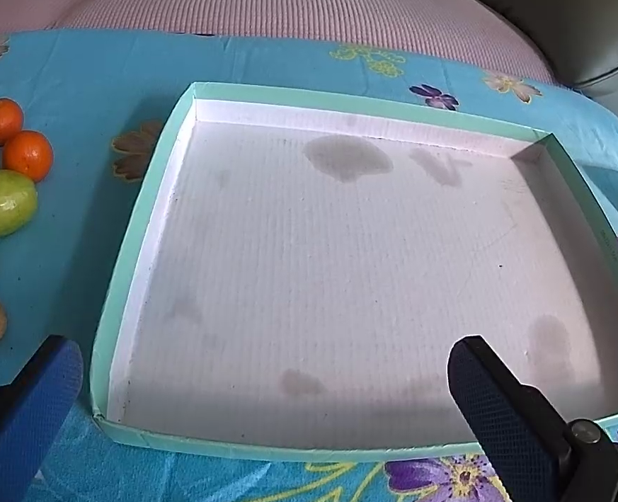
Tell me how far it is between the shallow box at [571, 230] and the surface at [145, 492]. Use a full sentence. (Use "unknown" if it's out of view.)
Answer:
A string stretched from the shallow box at [571, 230] to the surface at [145, 492] would measure 30.6cm.
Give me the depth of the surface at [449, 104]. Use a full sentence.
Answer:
The distance from the camera to the surface at [449, 104] is 37.1cm.
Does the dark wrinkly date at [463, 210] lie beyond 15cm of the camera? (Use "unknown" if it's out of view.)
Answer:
unknown
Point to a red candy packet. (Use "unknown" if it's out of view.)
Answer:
unknown
